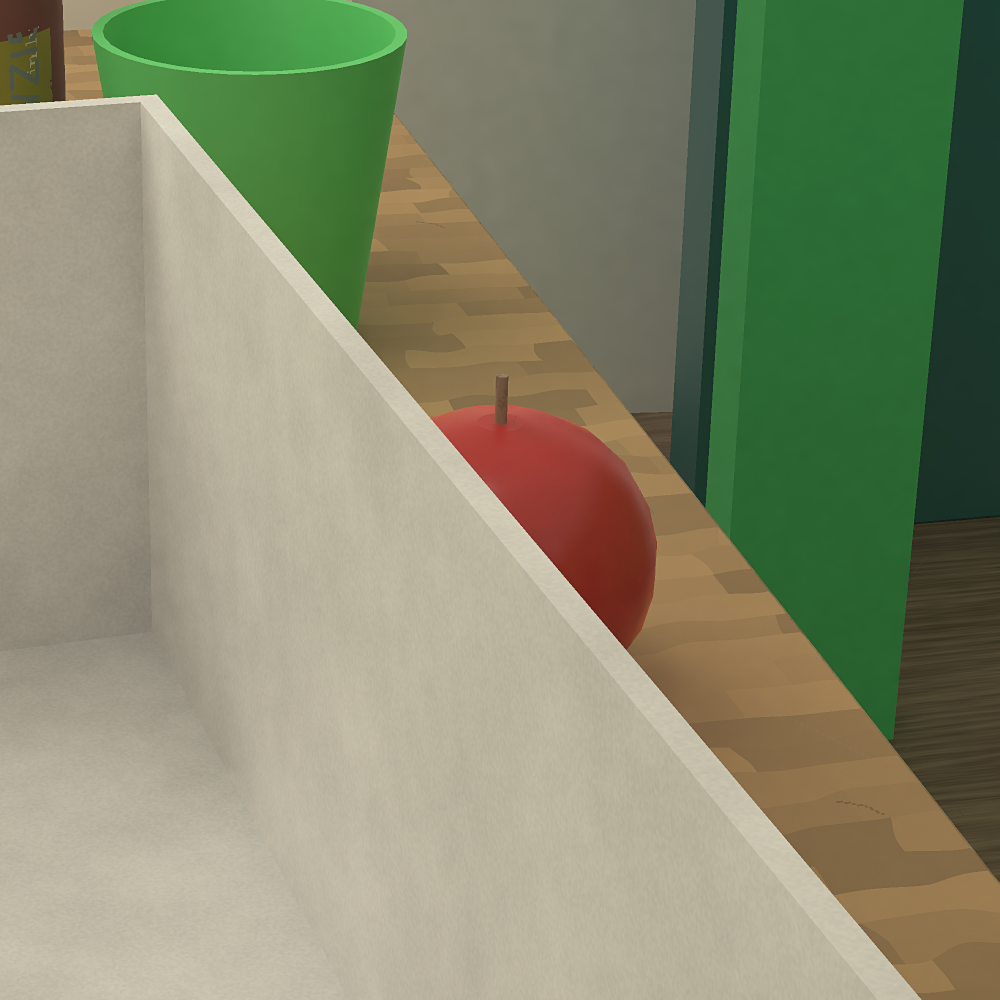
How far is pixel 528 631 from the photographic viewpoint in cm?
38.8

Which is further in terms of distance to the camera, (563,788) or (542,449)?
(542,449)

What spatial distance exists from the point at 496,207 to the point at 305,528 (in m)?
2.352

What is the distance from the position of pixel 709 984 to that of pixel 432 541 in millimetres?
104

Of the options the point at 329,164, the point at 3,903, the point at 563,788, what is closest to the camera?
the point at 563,788

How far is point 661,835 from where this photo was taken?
0.350 m

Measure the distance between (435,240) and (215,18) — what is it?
10.5cm

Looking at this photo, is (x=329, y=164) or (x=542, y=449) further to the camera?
(x=329, y=164)

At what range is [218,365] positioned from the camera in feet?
1.769

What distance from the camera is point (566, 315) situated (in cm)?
288.3

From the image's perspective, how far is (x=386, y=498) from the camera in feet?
1.459

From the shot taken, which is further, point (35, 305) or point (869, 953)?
point (35, 305)

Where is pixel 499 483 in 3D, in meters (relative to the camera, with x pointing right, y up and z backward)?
(0.000, 0.003, -0.571)

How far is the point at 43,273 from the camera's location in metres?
0.584

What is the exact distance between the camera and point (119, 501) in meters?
0.610

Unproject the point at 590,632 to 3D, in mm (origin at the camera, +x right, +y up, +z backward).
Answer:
(11, -17, -371)

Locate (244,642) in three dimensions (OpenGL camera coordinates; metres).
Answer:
(-0.048, -0.027, -0.545)

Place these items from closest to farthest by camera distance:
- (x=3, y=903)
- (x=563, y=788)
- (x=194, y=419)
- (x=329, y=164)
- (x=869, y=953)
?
(x=869, y=953) → (x=563, y=788) → (x=3, y=903) → (x=194, y=419) → (x=329, y=164)

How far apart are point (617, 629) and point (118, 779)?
0.102 m

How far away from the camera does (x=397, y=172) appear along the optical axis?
92.9 cm

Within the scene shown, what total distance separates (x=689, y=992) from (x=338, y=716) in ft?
0.490

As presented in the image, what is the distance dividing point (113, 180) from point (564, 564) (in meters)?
0.118

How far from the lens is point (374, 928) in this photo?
0.480m
